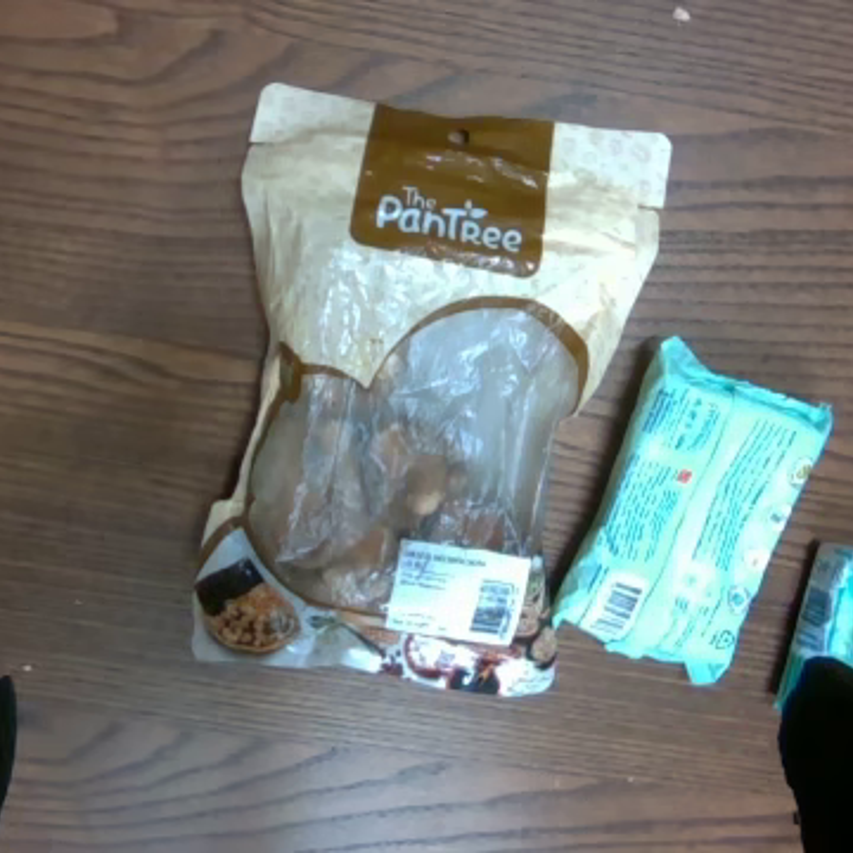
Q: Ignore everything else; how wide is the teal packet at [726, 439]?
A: 0.071 meters
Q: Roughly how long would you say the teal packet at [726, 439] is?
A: 0.118 meters
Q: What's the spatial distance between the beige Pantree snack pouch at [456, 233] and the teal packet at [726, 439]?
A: 0.129 meters
